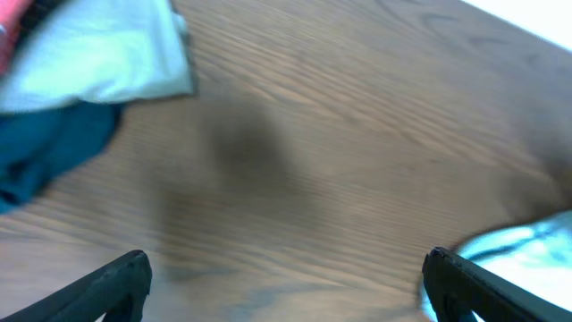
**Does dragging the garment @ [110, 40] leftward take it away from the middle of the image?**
yes

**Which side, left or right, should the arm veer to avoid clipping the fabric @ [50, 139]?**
right

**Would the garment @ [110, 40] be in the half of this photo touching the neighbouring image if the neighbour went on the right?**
no

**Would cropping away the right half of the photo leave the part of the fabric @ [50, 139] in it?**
yes

